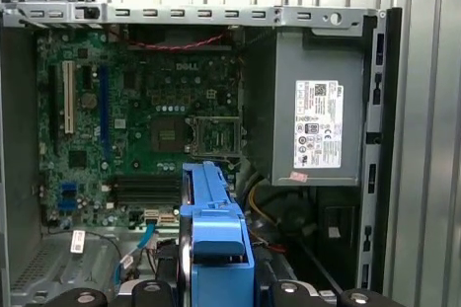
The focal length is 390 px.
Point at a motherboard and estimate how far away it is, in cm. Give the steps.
Location: (130, 112)
Endpoints: (38, 129), (240, 126)
Apparent size = sqrt((240 - 38)^2 + (129 - 126)^2) = 202 px
True size ≈ 24.6 cm
Distance from the camera = focal length * true size / apparent size = 390 * 24.6 / 202 = 47.5 cm
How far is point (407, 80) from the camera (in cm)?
50.2
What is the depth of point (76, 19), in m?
0.312
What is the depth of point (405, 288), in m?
0.531
